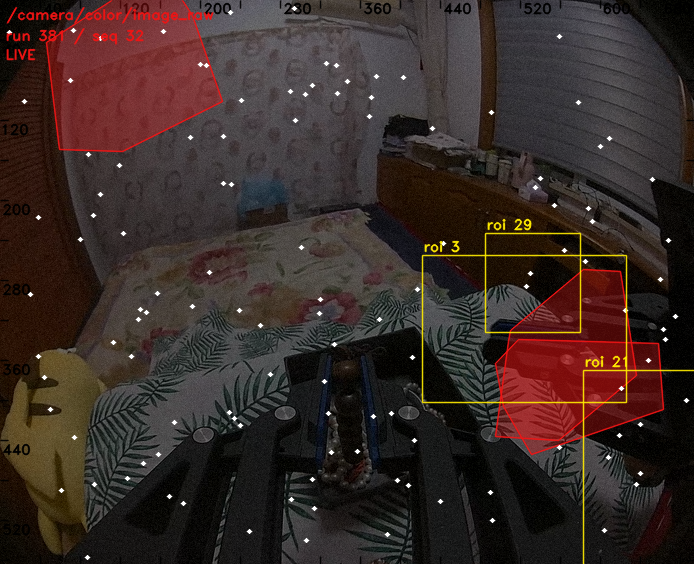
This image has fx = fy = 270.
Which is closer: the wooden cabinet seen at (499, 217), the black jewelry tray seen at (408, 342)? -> The black jewelry tray
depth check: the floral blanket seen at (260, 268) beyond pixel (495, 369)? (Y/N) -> Y
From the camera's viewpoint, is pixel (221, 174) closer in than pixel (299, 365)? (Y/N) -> N
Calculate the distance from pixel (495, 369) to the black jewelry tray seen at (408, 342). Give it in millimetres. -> 125mm
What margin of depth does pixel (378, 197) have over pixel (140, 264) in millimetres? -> 1280mm
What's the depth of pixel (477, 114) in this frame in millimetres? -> 1420mm
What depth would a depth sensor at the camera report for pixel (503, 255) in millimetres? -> 1242mm
